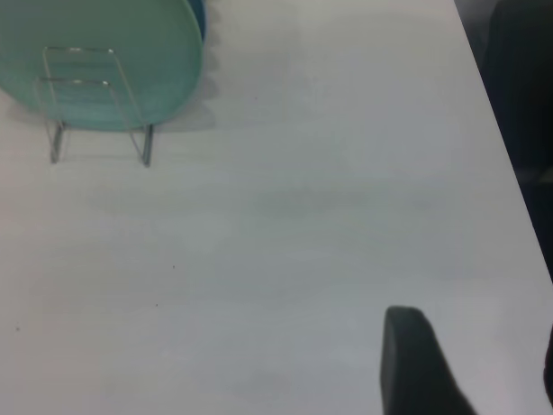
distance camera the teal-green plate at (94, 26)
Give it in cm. 45.9cm
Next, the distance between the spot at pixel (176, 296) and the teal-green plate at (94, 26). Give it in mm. 235mm
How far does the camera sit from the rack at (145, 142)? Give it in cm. 52.9cm
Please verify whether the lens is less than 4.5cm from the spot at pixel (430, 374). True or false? False
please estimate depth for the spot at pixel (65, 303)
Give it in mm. 440mm
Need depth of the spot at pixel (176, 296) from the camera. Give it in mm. 449mm
